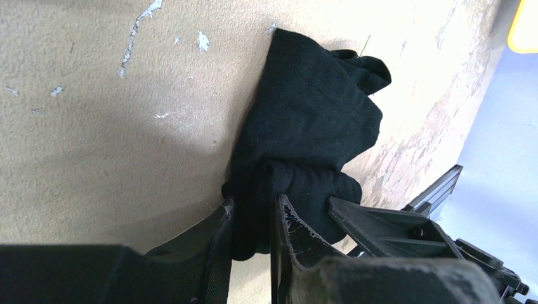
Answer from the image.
The sideways correction needed to align the end effector with the fabric at x=313, y=121 is 3.1 cm to the right.
The approach depth from the fingertips to the fabric at x=313, y=121 is about 4.0 cm.
